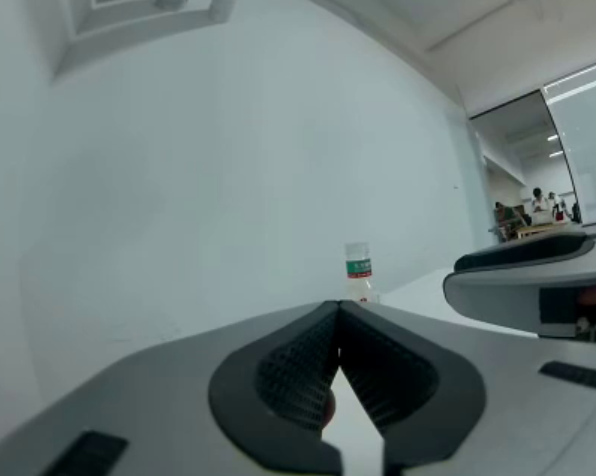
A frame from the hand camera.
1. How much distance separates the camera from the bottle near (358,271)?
The depth is 36.2 centimetres.
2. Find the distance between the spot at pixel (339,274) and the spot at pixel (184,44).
Estimated: 106.3 centimetres.
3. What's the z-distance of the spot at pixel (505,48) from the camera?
Around 140.9 centimetres.
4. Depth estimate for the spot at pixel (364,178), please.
It's 99.0 centimetres away.
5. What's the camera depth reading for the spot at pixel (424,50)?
Approximately 194.6 centimetres.
